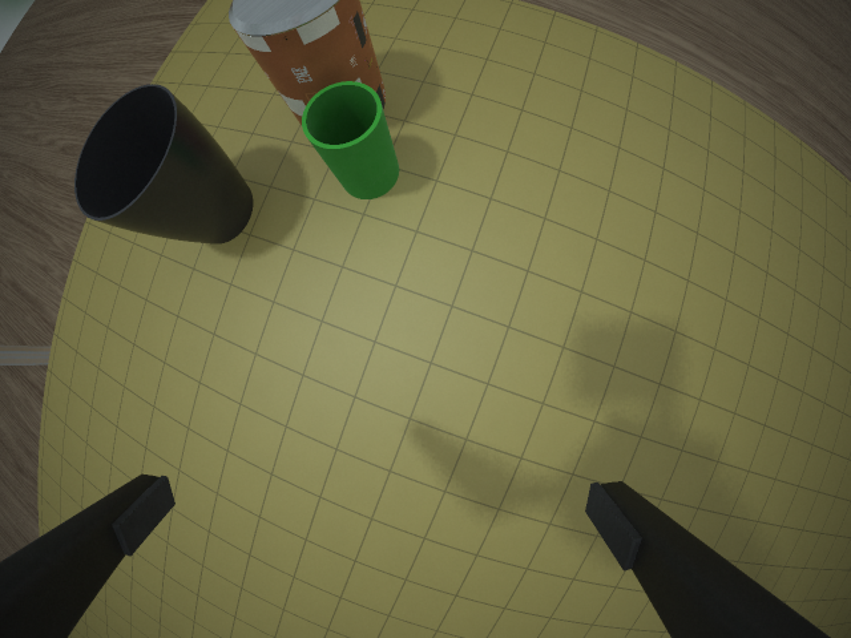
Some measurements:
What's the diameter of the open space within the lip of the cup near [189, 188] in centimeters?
7.5
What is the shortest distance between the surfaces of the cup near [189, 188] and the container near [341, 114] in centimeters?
5.4
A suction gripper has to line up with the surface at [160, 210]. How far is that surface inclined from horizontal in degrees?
87
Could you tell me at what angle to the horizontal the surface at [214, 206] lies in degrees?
83
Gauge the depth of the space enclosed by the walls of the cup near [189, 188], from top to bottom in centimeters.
10.8
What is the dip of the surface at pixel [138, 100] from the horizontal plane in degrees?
89
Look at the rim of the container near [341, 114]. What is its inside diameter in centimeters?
3.7
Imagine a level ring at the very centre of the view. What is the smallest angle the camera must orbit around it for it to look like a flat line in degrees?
85
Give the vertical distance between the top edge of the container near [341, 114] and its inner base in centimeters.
7.2
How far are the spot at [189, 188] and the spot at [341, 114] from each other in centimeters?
9.5
